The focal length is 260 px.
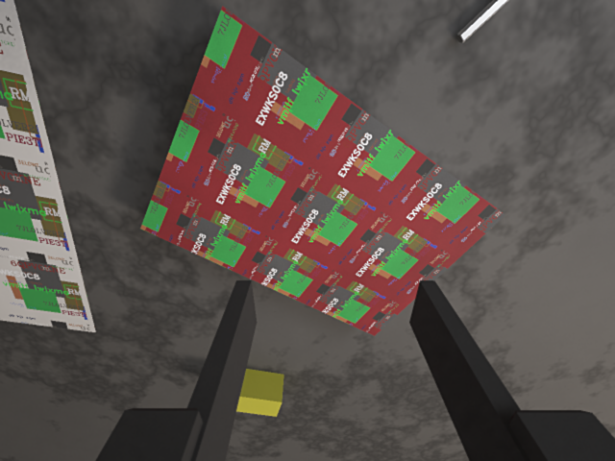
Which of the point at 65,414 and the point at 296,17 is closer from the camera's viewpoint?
the point at 296,17

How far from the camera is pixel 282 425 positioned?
1.205 ft

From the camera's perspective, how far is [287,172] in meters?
0.172

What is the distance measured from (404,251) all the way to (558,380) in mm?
315

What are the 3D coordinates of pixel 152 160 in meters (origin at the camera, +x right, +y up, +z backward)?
(-0.113, 0.051, -0.190)

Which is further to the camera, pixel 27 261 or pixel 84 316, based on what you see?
pixel 84 316

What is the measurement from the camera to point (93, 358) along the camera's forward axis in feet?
0.965

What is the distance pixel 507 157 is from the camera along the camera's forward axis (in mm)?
191

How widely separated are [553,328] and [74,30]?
1.556 ft

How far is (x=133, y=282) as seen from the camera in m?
0.243

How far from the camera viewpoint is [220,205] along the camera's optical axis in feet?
0.599

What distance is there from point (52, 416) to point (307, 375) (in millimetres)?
353

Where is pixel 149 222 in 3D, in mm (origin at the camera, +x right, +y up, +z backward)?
(-114, 6, -188)

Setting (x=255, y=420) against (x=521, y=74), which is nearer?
(x=521, y=74)

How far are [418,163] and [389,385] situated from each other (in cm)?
28.4

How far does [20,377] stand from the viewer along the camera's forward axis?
1.016 feet

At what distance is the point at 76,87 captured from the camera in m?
0.167
